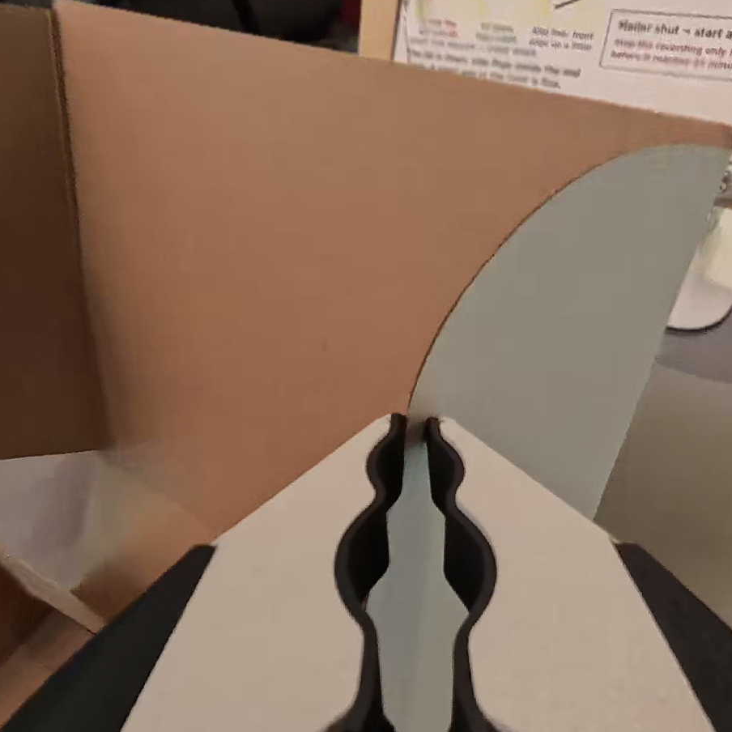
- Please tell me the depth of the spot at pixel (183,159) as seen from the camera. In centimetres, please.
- Approximately 28.2 cm.
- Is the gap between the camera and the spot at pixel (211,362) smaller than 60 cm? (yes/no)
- Yes.
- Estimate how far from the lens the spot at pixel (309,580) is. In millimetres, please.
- Approximately 86 mm.
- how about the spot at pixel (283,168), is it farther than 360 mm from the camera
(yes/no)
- No.
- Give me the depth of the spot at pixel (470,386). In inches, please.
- Approximately 6.3 in.
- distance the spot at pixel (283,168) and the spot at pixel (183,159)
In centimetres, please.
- Approximately 6.1 cm.
